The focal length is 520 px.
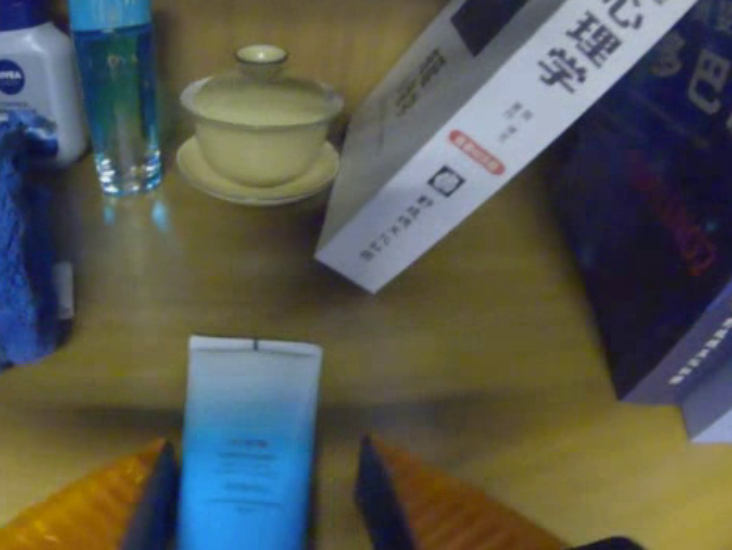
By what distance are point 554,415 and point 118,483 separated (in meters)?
0.15

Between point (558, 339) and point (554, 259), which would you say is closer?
point (558, 339)

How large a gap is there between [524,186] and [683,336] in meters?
0.18

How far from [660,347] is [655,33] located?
0.12m

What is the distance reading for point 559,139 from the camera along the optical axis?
0.32 m

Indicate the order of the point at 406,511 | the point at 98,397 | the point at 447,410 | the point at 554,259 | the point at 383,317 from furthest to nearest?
the point at 554,259 → the point at 383,317 → the point at 447,410 → the point at 98,397 → the point at 406,511

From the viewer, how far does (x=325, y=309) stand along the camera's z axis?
21.0 centimetres

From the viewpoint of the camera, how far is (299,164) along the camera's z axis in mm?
238

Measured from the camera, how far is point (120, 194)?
0.24m

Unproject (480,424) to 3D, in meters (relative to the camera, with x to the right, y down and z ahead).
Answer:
(0.044, 0.062, 0.179)

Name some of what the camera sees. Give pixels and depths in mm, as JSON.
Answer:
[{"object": "saucer", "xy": [258, 194], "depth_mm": 239}, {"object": "wooden countertop", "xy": [463, 333], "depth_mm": 212}]

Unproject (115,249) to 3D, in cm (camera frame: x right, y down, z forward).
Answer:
(-11.3, -1.3, 21.4)

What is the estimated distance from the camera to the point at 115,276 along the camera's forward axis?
0.20 meters

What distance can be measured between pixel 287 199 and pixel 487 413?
0.14 meters

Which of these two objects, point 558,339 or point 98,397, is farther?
point 558,339

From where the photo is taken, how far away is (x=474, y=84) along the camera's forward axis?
0.16m

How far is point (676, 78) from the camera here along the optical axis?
0.17m

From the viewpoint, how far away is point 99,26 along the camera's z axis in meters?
0.17
